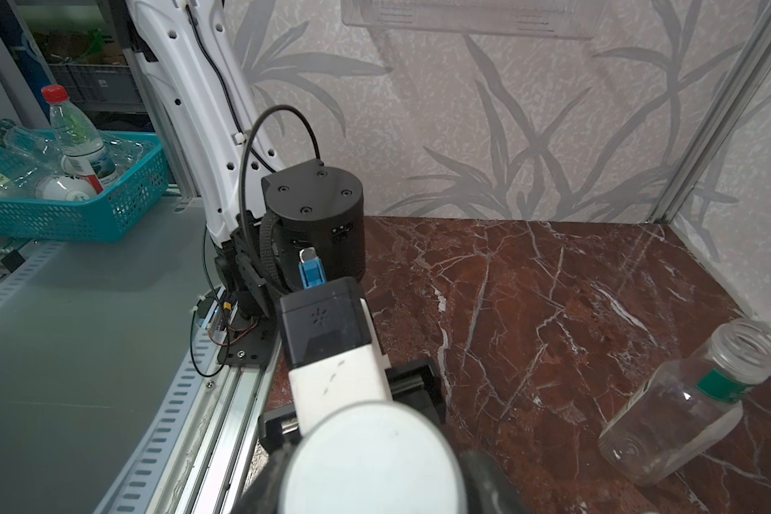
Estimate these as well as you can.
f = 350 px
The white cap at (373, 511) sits 2.5 centimeters from the gripper's fingertips.
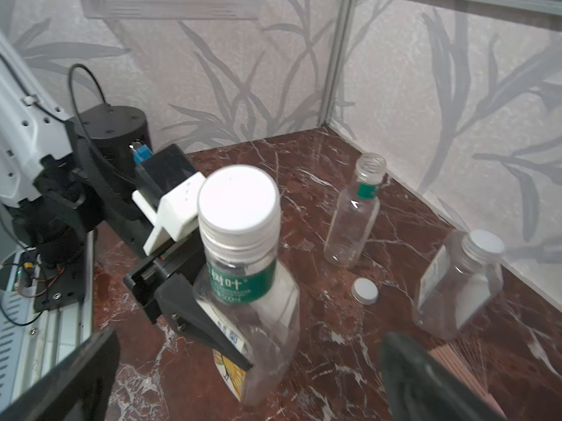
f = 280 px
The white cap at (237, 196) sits 5.8 centimeters from the gripper's fingertips.
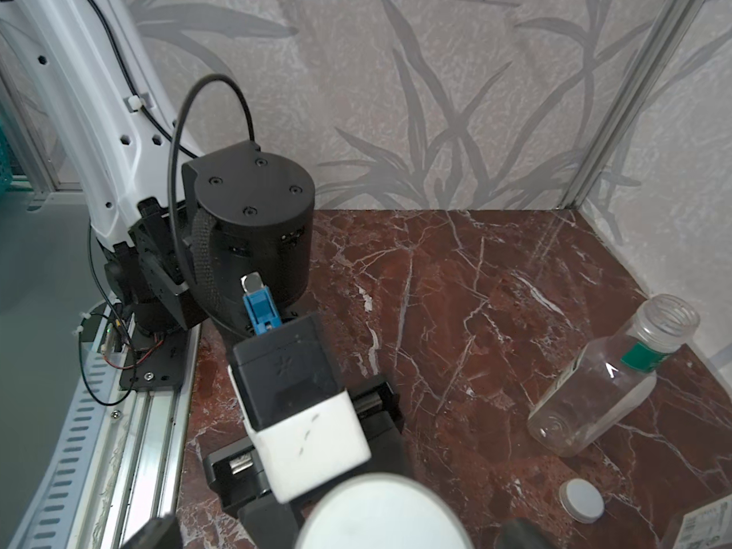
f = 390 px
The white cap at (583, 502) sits 42.6 centimeters from the gripper's fingertips.
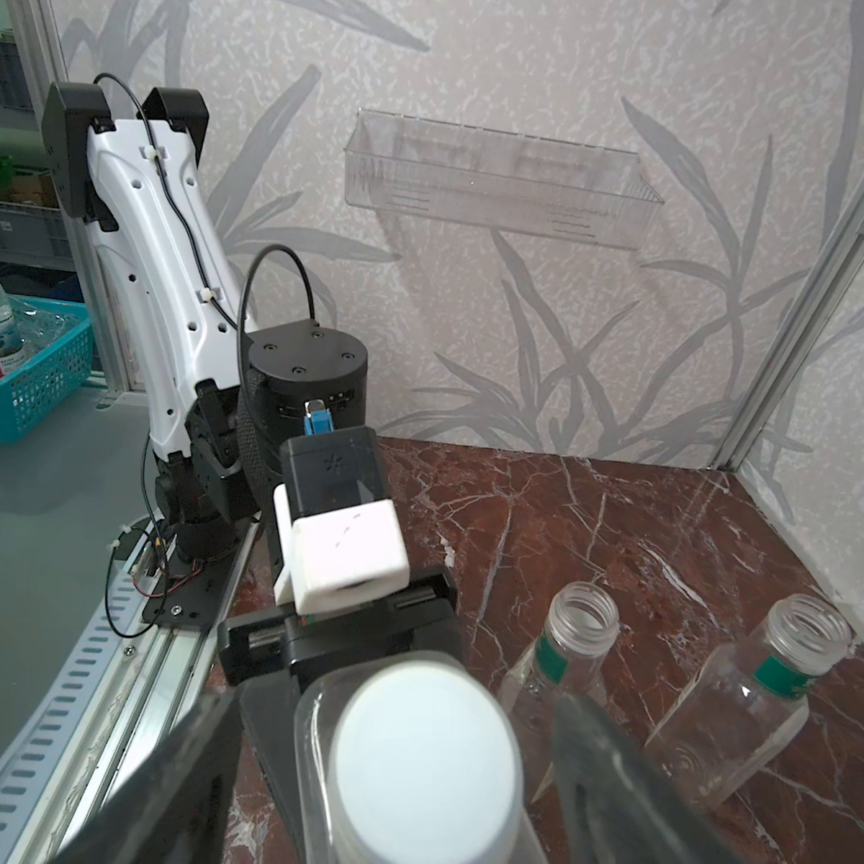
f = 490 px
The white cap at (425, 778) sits 1.2 centimeters from the gripper's fingertips.
